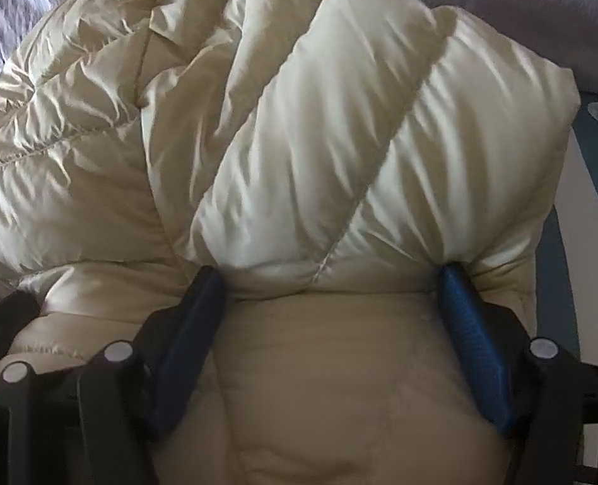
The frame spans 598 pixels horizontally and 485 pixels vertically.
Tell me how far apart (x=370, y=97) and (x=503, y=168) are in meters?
0.037

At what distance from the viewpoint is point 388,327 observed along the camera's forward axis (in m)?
0.103

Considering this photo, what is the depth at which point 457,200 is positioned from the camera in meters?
0.089

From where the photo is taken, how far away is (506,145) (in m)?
0.081

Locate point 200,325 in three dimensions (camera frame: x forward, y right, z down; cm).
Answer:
(9.8, -2.6, 2.2)

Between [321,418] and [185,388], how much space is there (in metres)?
0.032

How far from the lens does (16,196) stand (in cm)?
11.6

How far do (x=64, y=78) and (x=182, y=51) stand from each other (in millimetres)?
49

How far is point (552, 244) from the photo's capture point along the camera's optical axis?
0.484 feet

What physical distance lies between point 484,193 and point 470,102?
0.023m

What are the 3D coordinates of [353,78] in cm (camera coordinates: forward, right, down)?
(8.7, 1.3, -4.0)

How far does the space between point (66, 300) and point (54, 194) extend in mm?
36

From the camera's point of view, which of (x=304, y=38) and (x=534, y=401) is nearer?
(x=534, y=401)

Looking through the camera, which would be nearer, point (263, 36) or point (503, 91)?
point (503, 91)

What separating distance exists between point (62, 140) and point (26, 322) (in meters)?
0.072

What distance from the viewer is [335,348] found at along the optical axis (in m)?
0.101

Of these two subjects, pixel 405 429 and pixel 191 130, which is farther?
pixel 191 130

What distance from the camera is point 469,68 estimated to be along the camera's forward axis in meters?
0.080

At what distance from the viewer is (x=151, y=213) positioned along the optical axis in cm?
11.8

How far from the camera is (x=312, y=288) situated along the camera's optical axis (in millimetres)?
115

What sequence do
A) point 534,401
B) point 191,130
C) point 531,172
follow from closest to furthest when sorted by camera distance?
point 534,401 → point 531,172 → point 191,130

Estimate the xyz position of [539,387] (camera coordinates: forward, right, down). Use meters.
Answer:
(0.064, 0.047, 0.032)

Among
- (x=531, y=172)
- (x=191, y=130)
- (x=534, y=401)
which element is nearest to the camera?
(x=534, y=401)
